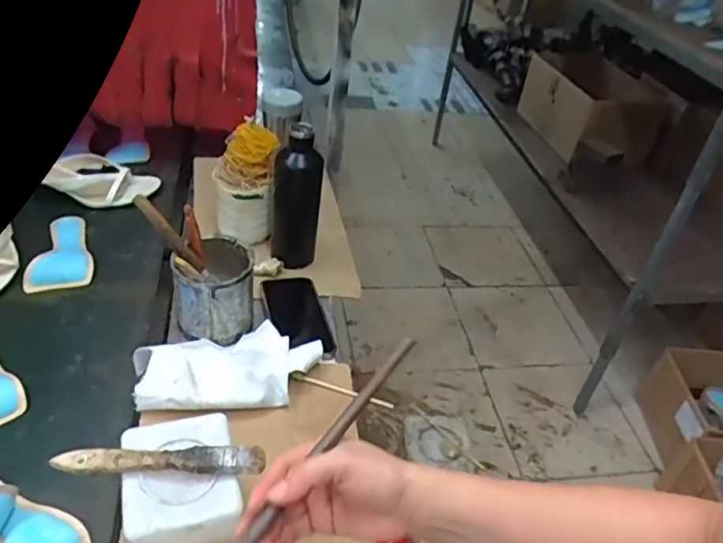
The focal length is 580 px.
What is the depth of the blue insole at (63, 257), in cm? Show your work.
Edges: (58, 218), (58, 289)
Physical size across the view ≈ 11.3 cm
Size in pixels = 289 - 218 = 71 px
Distance from the camera = focal length × physical size / size in pixels = 580 × 11.3 / 71 = 92.3 cm
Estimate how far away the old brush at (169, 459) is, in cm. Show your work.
Edges: (48, 461), (266, 459)
Physical size across the view ≈ 19.2 cm
Size in pixels = √((266 - 48)² + (461 - 459)²) = 218 px
Distance from the camera = focal length × physical size / size in pixels = 580 × 19.2 / 218 = 51.1 cm
